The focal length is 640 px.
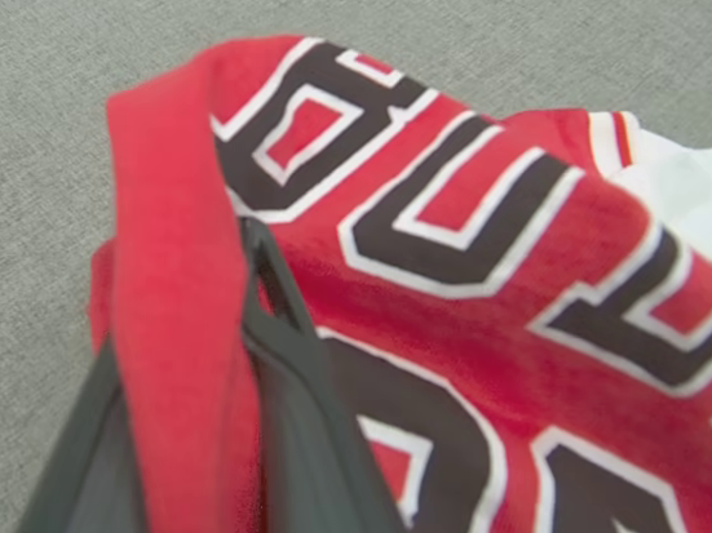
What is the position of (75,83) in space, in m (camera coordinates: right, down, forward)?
(-0.096, -0.064, 0.202)

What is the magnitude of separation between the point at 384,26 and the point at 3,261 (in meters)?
0.17

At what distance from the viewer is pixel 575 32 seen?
0.875 ft

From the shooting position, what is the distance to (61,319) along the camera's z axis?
16.0 cm

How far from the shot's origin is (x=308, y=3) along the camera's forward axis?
0.804ft

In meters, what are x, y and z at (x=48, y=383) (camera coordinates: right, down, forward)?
(-0.077, 0.031, 0.151)

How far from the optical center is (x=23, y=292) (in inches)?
6.31

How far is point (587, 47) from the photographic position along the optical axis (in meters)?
0.26

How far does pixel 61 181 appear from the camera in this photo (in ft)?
0.59

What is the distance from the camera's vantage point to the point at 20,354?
153 mm

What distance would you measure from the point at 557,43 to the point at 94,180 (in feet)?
0.60

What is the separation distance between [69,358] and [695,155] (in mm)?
211

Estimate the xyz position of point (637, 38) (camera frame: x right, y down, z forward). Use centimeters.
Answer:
(10.9, -9.1, 27.3)

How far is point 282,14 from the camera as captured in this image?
23.9cm

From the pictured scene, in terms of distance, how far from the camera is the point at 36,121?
19.0 cm
